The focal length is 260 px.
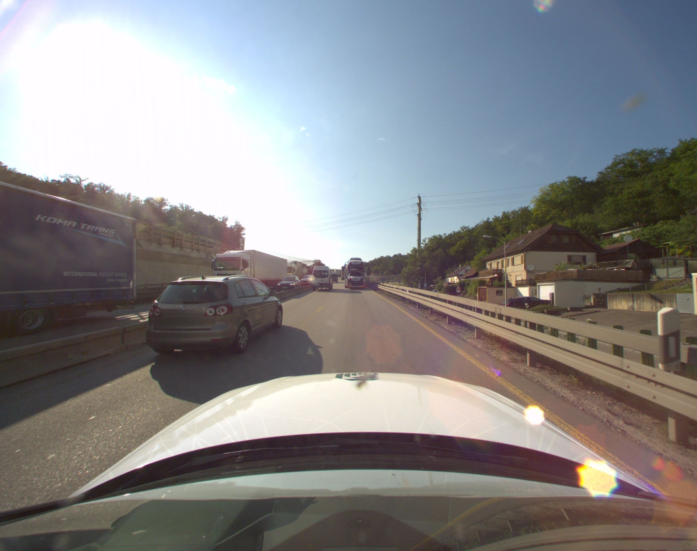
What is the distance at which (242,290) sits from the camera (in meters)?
5.66

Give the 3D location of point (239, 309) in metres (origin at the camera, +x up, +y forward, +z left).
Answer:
(-0.71, 5.26, 2.29)

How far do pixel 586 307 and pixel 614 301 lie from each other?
1902 millimetres

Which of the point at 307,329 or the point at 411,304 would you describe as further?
the point at 411,304

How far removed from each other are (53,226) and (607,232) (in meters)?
67.4

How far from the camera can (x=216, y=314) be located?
4.46 metres

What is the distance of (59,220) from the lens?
7883mm

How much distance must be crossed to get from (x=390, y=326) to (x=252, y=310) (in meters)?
3.90

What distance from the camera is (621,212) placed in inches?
2077

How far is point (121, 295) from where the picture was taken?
999 centimetres

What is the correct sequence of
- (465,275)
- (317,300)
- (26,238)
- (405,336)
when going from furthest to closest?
1. (465,275)
2. (317,300)
3. (26,238)
4. (405,336)

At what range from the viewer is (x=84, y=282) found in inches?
339

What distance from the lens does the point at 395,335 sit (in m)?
6.59

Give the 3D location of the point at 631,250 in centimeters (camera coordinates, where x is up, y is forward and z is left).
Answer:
(282, 3126, -3331)

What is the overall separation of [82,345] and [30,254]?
4.93m

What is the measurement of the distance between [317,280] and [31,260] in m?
20.3

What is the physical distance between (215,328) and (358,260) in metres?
26.5

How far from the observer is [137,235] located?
34.8 feet

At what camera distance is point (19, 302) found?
6.92m

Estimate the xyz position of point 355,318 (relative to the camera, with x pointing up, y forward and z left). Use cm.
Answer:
(-159, 944, -9)

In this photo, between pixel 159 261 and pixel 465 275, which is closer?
pixel 159 261

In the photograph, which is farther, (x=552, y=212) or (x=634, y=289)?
(x=552, y=212)

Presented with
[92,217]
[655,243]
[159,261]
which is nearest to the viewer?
[92,217]
